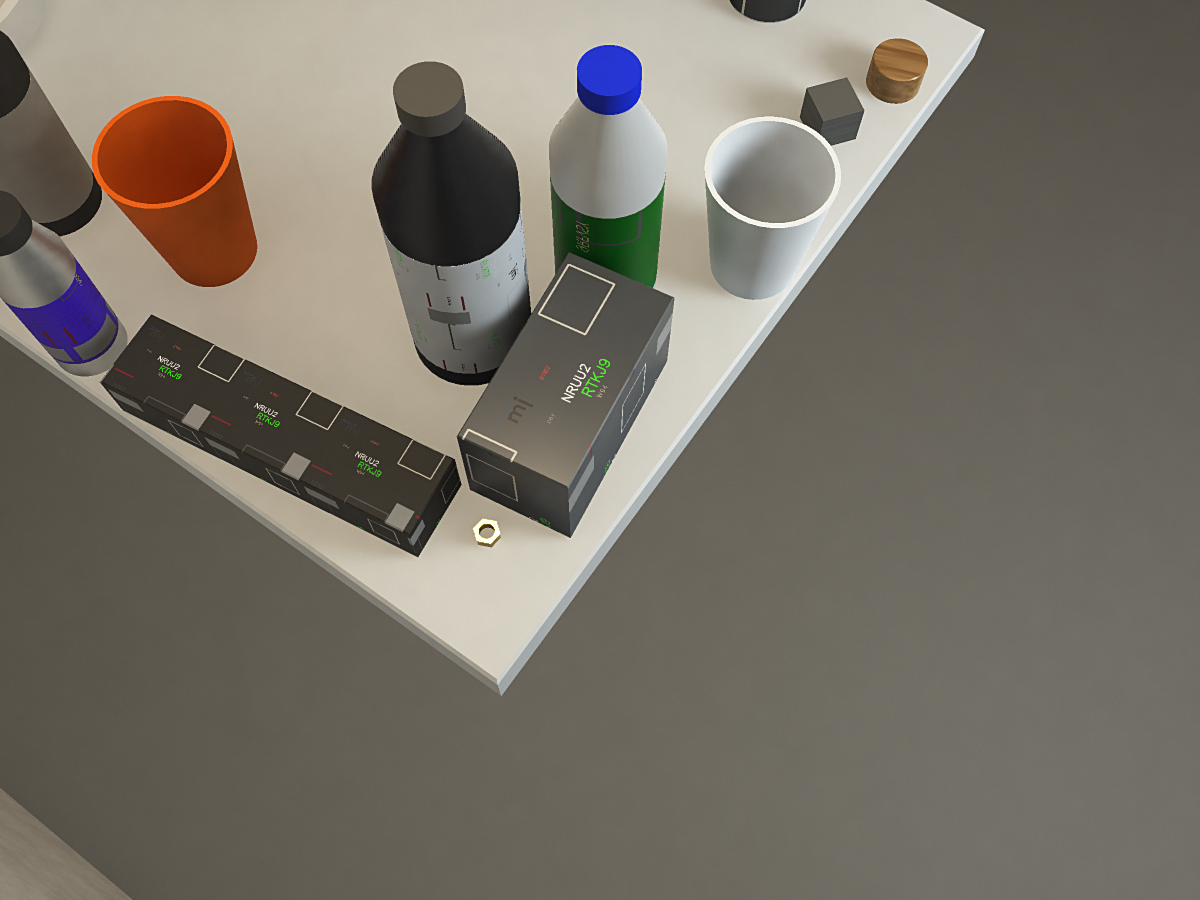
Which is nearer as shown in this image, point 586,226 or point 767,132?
point 586,226

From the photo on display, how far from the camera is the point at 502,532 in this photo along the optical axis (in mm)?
646

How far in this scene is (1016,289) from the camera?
1.589 m

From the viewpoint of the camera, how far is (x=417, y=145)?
0.523 meters

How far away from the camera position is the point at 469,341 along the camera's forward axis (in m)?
0.636

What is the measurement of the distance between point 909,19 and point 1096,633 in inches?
34.21

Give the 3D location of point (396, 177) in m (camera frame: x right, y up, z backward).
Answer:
(-0.092, 0.123, -0.539)

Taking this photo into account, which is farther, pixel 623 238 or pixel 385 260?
pixel 385 260

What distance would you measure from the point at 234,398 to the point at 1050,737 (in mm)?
1061

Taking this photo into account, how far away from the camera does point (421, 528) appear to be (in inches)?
24.51

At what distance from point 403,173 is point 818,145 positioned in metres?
0.239

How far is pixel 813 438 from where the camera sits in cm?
149.8

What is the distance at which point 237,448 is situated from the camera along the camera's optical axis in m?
0.626

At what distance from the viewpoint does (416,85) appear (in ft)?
1.664

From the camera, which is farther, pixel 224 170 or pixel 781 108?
pixel 781 108

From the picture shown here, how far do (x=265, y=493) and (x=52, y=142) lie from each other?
23.3cm

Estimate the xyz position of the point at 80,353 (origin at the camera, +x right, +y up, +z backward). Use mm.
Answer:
(-289, 54, -662)
